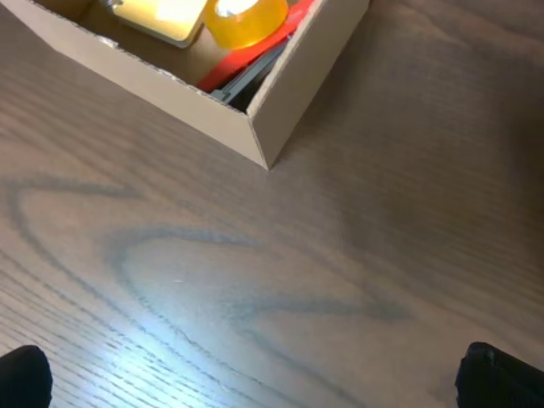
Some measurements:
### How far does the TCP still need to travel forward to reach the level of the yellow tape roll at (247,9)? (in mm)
Around 215 mm

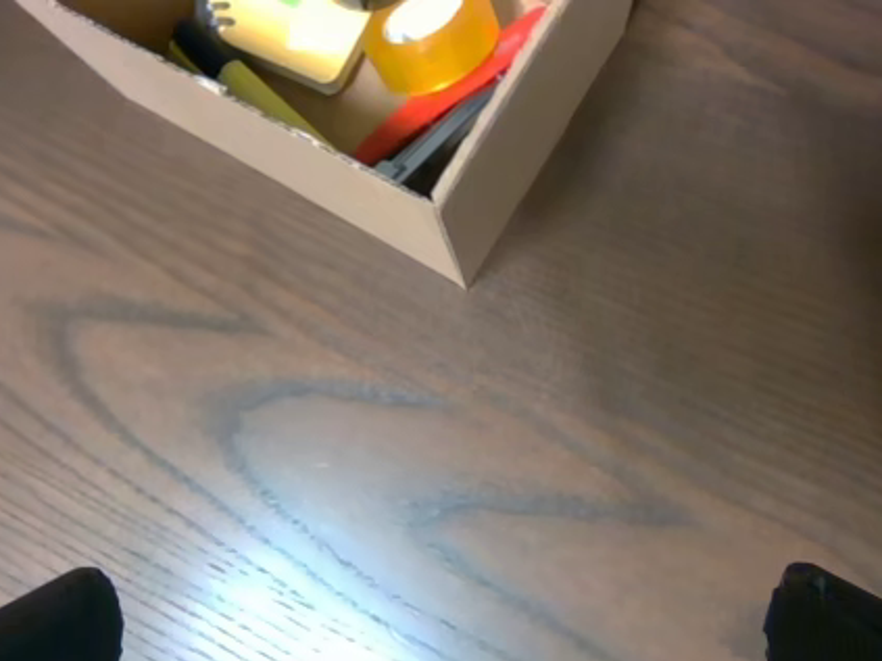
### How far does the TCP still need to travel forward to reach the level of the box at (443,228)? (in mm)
Around 138 mm

